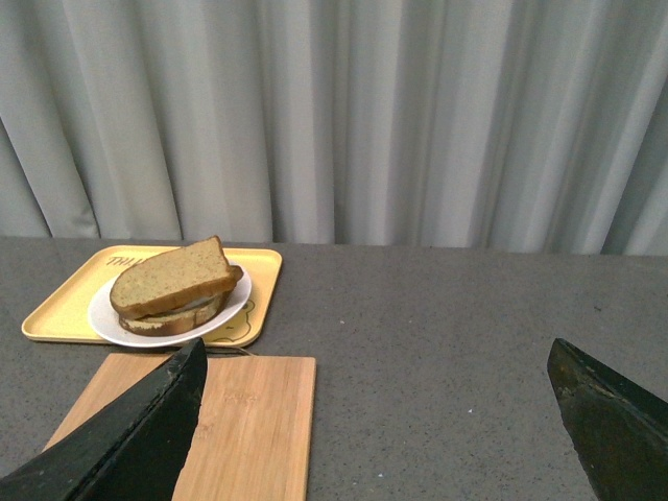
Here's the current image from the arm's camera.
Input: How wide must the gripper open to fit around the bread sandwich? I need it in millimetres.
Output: 146 millimeters
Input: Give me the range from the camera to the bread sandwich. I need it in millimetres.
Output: 489 millimeters
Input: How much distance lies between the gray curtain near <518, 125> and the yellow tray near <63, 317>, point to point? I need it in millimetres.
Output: 727 millimeters
